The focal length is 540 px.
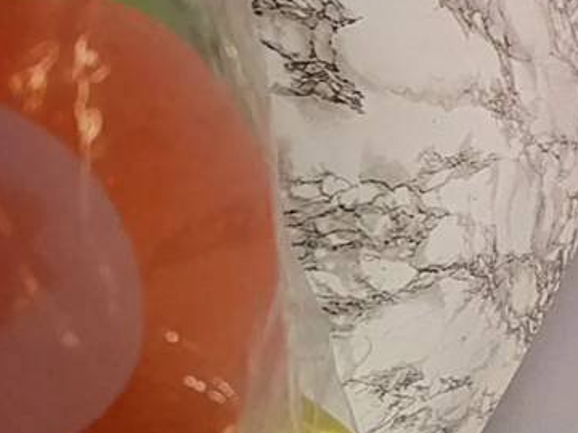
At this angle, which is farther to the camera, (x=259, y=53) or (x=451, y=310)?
(x=451, y=310)

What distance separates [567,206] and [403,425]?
1.130ft

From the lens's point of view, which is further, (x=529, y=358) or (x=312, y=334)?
(x=529, y=358)

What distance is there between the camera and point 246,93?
10.17 inches

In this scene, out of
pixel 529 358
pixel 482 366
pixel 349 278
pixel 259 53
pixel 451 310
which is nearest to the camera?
pixel 259 53

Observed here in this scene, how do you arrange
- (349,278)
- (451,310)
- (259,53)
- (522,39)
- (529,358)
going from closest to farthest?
1. (259,53)
2. (349,278)
3. (522,39)
4. (451,310)
5. (529,358)

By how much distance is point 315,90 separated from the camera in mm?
295

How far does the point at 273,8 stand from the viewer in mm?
259

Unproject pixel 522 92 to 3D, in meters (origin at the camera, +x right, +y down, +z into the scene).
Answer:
(0.212, -0.114, 0.454)

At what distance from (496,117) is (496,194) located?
7.9 centimetres

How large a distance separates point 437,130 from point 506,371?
45.8 cm

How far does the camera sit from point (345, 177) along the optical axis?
33.4 cm

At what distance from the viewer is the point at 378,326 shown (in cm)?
42.0

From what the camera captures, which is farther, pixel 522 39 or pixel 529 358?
pixel 529 358

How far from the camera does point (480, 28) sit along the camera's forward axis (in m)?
0.379

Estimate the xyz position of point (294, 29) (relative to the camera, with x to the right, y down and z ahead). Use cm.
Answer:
(0.3, -9.7, 27.1)

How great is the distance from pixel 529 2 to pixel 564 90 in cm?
14.0

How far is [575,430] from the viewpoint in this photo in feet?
2.211

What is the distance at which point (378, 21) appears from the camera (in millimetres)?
308

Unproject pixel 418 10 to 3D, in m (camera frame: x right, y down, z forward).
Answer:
(0.084, -0.134, 0.328)

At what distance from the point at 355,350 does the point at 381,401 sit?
0.308 feet

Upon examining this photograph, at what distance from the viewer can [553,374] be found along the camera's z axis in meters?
0.720

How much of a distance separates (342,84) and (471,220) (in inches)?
8.56
